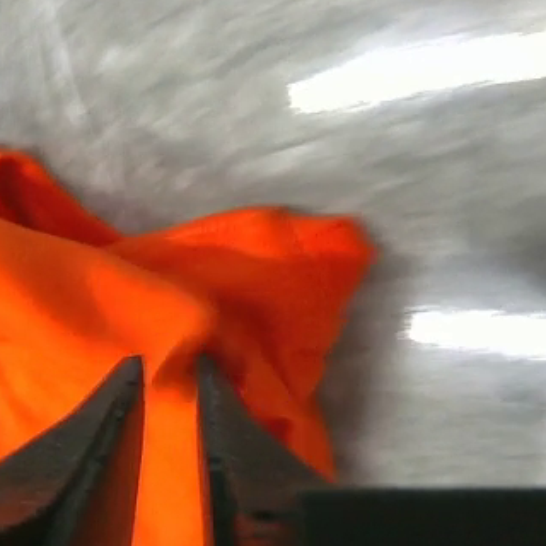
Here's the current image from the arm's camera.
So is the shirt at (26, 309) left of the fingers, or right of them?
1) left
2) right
1)
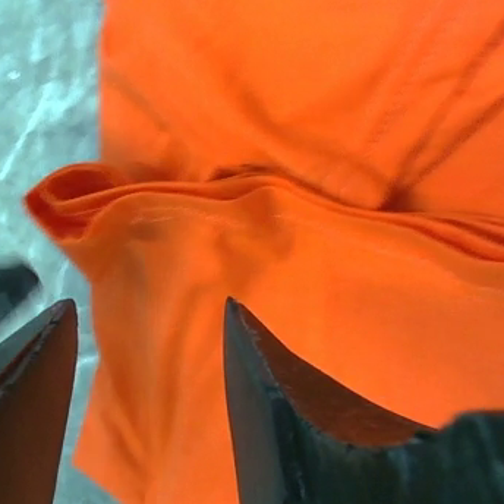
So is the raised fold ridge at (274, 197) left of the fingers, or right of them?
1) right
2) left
1)
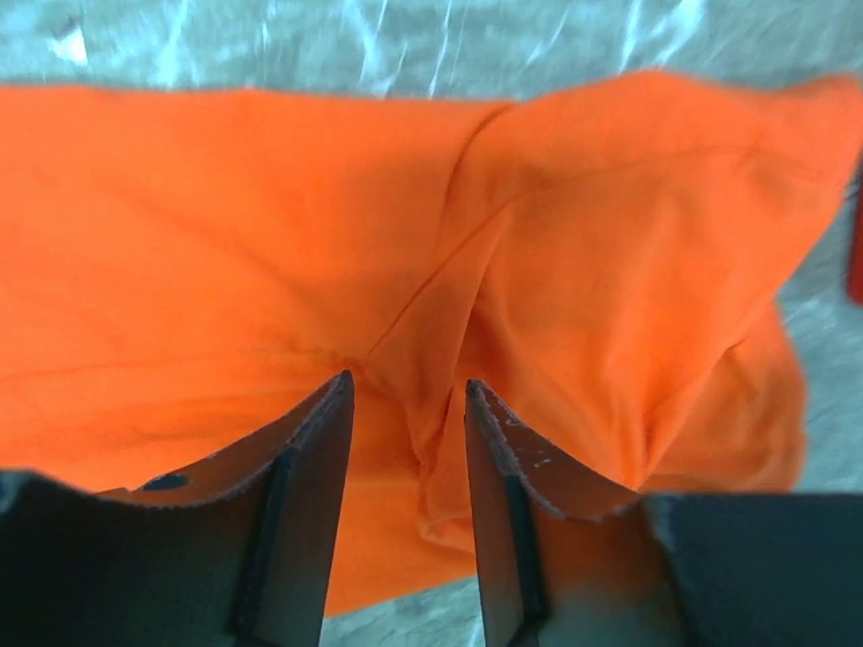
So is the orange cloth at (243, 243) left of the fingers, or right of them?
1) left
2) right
1)
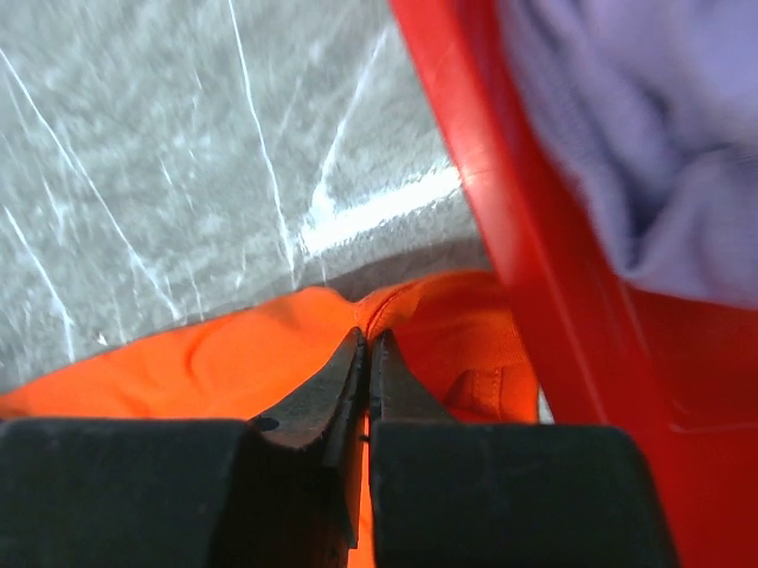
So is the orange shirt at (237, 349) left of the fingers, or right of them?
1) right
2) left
2)
